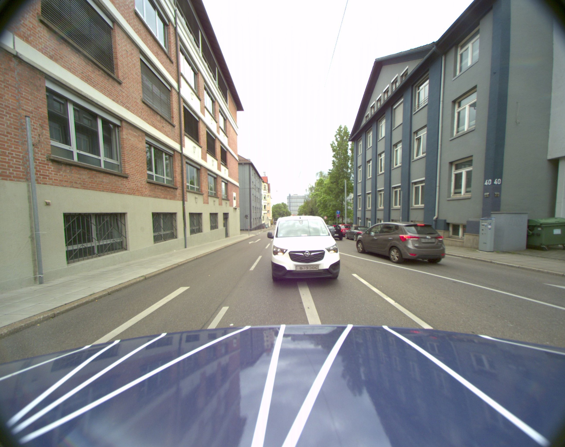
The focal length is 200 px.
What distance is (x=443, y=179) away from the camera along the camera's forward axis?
13013mm

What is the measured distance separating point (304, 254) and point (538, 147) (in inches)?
543

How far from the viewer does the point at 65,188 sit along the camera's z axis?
5907 millimetres

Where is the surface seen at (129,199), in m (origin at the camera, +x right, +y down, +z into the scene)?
(-6.47, -1.10, 8.31)

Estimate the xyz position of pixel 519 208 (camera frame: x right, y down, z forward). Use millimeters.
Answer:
(11870, -876, 9973)

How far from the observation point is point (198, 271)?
764 centimetres

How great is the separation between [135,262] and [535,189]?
19.3 meters

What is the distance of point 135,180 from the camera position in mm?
8729

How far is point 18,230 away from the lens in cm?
484

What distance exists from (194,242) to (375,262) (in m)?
11.9

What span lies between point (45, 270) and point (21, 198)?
1.96 m

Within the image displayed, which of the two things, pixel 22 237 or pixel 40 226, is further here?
pixel 40 226

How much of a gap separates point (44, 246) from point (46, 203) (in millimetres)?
1144

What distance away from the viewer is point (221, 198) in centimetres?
2062

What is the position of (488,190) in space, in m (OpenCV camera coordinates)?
(10.34, -1.76, 10.01)

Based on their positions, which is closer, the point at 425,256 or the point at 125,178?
the point at 425,256

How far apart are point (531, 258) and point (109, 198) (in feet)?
56.1

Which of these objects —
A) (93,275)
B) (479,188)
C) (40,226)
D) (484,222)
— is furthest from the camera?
(479,188)

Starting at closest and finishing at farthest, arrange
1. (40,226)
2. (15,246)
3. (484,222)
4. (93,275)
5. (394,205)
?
(15,246) → (40,226) → (93,275) → (484,222) → (394,205)

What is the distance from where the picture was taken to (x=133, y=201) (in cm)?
855

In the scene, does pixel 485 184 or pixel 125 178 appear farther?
pixel 485 184

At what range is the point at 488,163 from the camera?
32.7 ft

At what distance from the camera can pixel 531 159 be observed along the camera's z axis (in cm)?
978
